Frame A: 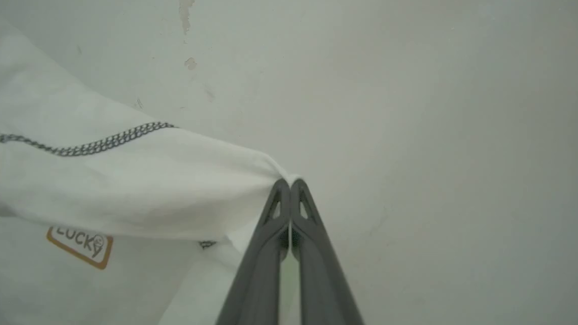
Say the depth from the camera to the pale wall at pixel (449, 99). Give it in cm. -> 30.2 cm.
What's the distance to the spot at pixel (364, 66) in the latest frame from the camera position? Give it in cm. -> 30.3 cm.
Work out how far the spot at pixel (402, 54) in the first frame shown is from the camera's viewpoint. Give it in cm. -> 30.4 cm.
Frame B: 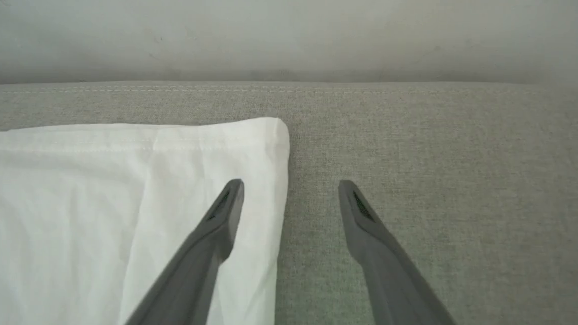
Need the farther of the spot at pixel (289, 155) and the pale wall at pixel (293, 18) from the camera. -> The pale wall at pixel (293, 18).
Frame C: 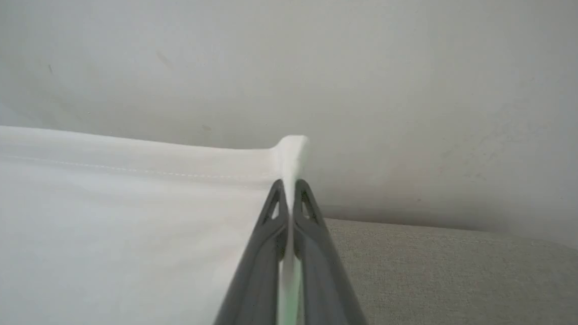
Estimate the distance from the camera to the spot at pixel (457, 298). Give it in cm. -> 21.9 cm.
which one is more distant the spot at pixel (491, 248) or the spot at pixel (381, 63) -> The spot at pixel (491, 248).
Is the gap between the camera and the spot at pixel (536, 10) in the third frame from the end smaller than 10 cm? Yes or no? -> No.
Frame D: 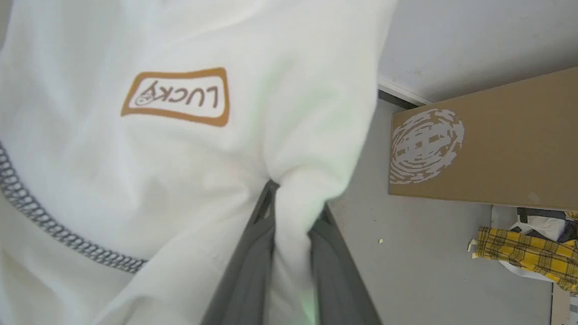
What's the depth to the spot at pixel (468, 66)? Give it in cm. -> 53.0 cm.
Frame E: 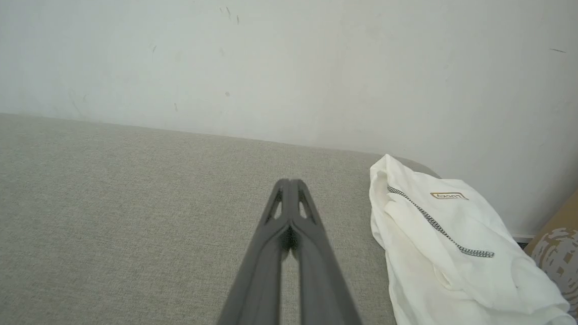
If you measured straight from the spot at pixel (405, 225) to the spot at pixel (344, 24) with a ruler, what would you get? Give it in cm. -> 38.5 cm.
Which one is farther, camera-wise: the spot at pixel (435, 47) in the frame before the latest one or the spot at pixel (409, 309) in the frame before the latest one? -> The spot at pixel (409, 309) in the frame before the latest one.
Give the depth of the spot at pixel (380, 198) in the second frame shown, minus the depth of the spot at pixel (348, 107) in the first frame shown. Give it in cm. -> -18.3 cm.
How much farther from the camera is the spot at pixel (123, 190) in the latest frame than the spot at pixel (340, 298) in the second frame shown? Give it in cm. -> 16.6 cm.
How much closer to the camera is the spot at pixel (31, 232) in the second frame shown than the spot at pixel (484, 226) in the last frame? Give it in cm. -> 13.3 cm.
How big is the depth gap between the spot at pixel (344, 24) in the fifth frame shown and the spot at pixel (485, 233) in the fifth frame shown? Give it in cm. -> 20.0 cm.
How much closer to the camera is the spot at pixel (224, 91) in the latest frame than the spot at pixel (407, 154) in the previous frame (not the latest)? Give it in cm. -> 11.9 cm.
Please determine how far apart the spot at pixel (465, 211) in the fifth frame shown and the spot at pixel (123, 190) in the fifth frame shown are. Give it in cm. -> 40.2 cm.
